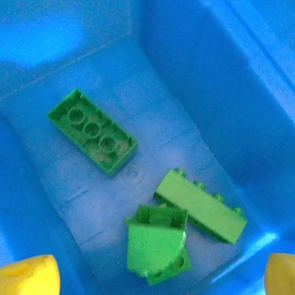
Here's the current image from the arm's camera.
Q1. How should the TCP move, along its own three axes, to reach the tray at <233, 111> (centimetres)?
A1. 4.4 centimetres right, 1.8 centimetres up, 10.6 centimetres forward

